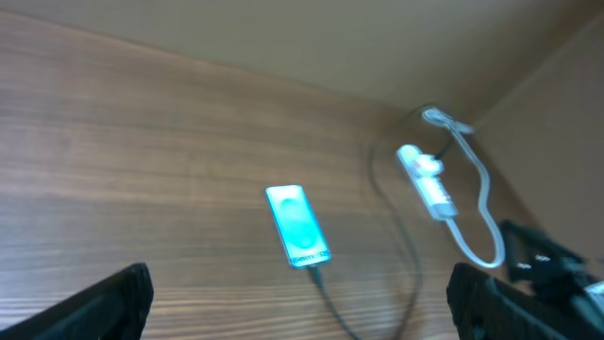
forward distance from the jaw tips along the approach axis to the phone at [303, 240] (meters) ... 0.315
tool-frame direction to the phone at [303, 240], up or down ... down
